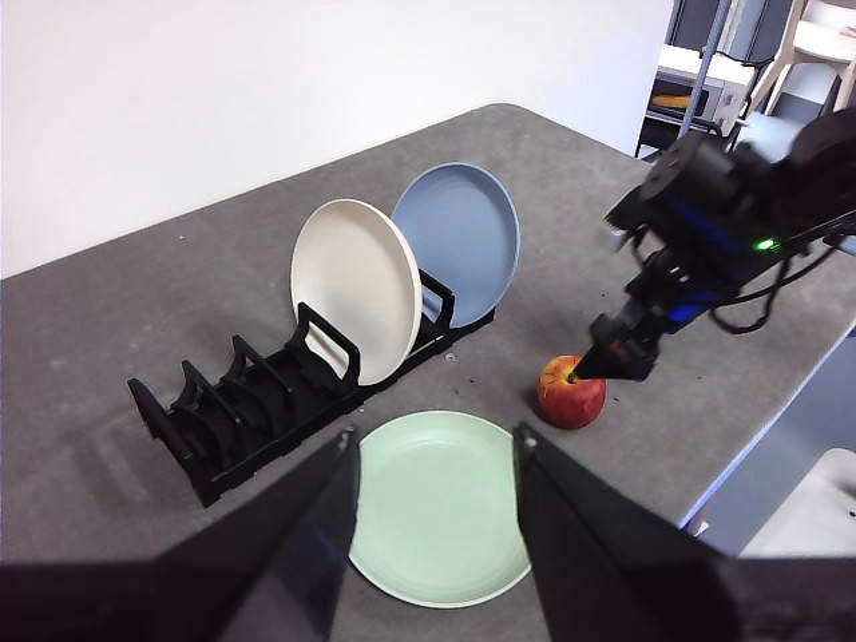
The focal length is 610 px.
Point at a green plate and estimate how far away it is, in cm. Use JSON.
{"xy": [438, 542], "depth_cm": 55.1}
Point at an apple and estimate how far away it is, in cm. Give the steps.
Pixel: (571, 400)
Opposite edges: (543, 368), (595, 418)
Apparent size = √((595 - 543)² + (418 - 368)²) = 72 px
True size ≈ 7.4 cm
Distance from the camera = focal length · true size / apparent size = 610 · 7.4 / 72 = 62.7 cm
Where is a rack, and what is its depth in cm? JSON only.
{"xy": [230, 427], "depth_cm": 61.5}
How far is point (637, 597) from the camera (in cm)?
7.2
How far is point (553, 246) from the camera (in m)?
0.899
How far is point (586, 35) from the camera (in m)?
1.332
